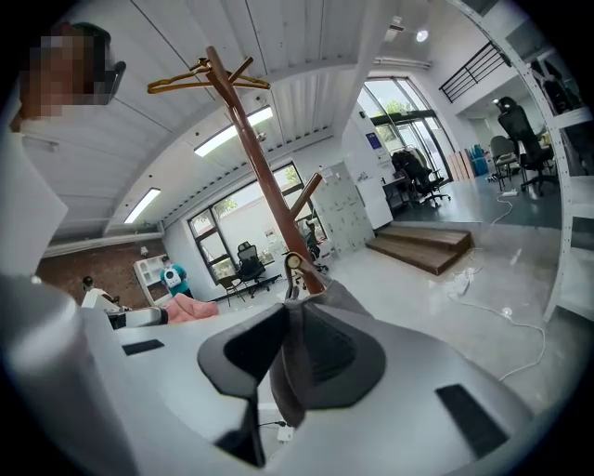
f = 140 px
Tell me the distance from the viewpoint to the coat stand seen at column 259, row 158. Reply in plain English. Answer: From where the picture was taken, the coat stand seen at column 259, row 158 is about 253 millimetres away.
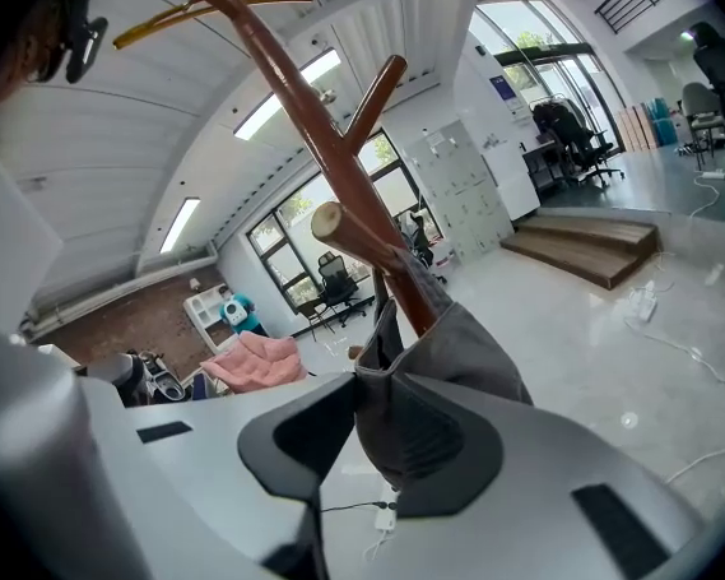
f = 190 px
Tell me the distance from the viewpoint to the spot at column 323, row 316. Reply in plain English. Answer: From where the picture was taken, the spot at column 323, row 316 is about 3780 millimetres away.
